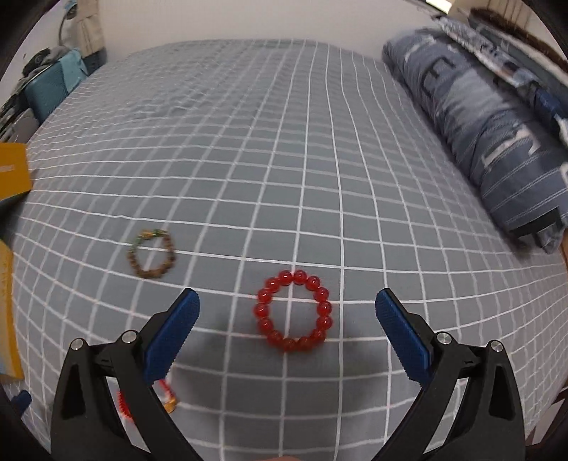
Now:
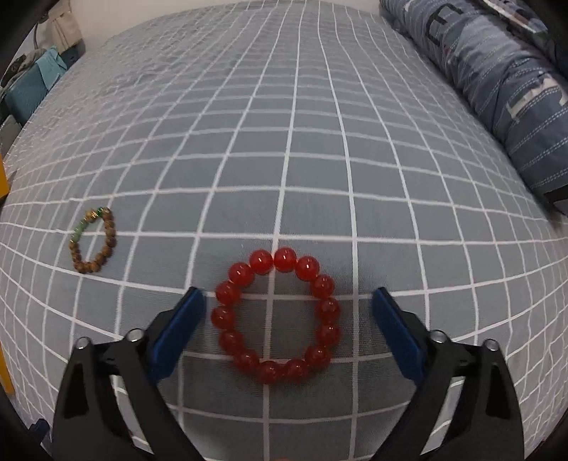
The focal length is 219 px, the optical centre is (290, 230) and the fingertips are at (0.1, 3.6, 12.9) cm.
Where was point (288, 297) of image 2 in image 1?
[300, 300]
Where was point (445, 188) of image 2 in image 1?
[411, 233]
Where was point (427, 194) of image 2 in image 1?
[396, 238]
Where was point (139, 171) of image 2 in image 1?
[189, 205]
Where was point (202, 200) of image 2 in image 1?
[244, 236]
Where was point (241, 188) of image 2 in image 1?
[270, 230]
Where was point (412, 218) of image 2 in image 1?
[382, 255]
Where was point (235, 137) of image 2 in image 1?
[264, 189]
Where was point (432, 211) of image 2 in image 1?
[398, 250]
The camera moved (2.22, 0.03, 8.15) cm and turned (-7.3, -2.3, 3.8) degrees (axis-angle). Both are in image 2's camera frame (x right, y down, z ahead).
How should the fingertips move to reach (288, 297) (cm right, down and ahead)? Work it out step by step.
In image 1: (300, 300)
Lens distortion: small
Without the rotation = (300, 300) rotated by (7.3, 2.3, -3.8) degrees = (312, 269)
Shift in y = 269 - 297 = -28 px
Pixels from centre = 269 - 230 = 39 px
Depth = (focal length · move down - pixels from centre · move ahead) / shift = (219 · 0.03 - 39 · 8.15) / (-28) = (6.57 - 317.85) / (-28) = -311.28 / (-28) = 11.1 cm
Right of the camera = (x - centre x) · depth / focal length = (288 - 290) · 11.1 / 219 = -0.1 cm
Down from the camera = (y - centre y) · depth / focal length = (297 - 230) · 11.1 / 219 = 3.4 cm
Offset = (right, down, depth) - fingertips = (-0.1, 3.4, 11.1) - (0.1, 3.6, 12.9) = (-0.2, -0.2, -1.8) cm
Between the fingers? yes
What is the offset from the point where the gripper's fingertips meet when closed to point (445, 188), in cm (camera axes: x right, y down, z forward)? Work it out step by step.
In image 1: (411, 233)
Lens distortion: too large to triangulate
Depth ≈ 16.3 cm
Right of the camera ≈ 14.4 cm
Down from the camera ≈ -4.0 cm
Offset = (right, down, depth) - fingertips = (14.4, -4.0, 16.3) - (0.1, 3.6, 12.9) = (14.3, -7.6, 3.4) cm
Between the fingers? no
